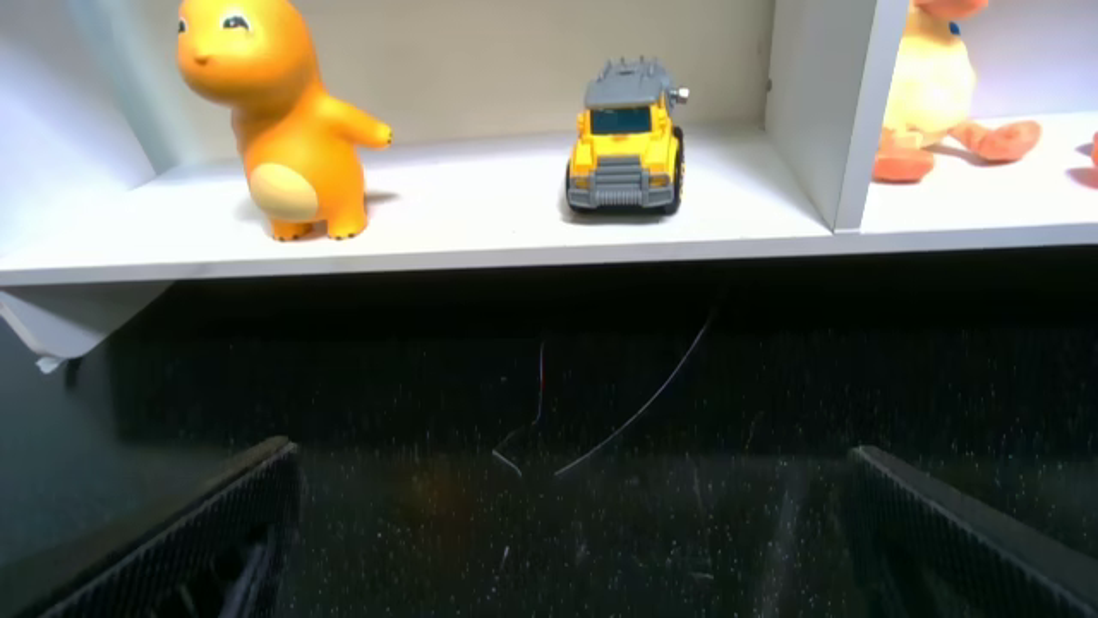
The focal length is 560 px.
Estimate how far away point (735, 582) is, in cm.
23.3
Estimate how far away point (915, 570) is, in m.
0.08
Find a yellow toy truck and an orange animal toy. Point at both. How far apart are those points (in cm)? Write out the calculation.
Yellow toy truck: pixel (623, 177), depth: about 28.7 cm
Orange animal toy: pixel (246, 54), depth: about 27.1 cm
Offset across the image: about 19.6 cm
Depth offset = 28.7 - 27.1 = 1.6 cm
Distance = sqrt(offset across the image^2 + depth offset^2) = sqrt(19.6^2 + 1.6^2) = 19.7 cm
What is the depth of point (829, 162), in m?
0.28
